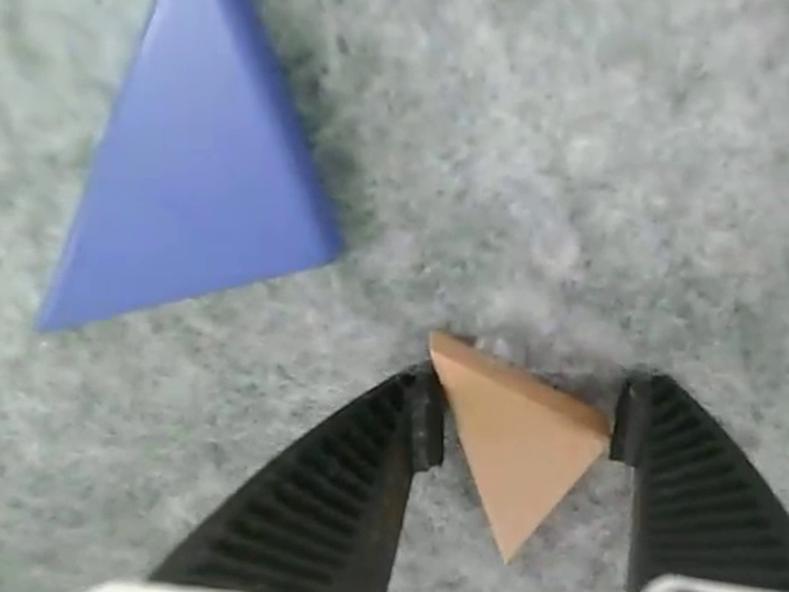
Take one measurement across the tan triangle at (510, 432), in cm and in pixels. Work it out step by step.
Real size ≈ 2.3 cm
Endpoints: (462, 449), (588, 405)
Size in pixels = √((588 - 462)² + (449 - 405)²) = 133 px
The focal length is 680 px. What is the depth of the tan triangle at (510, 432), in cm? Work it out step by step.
Depth = focal length · real size / size in pixels = 680 · 2.3 / 133 = 11.8 cm
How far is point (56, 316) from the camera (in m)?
0.103
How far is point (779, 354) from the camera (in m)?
0.119
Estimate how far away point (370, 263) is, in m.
0.111
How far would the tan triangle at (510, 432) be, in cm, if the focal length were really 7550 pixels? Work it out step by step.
Depth = focal length · real size / size in pixels = 7550 · 2.3 / 133 = 130.6 cm
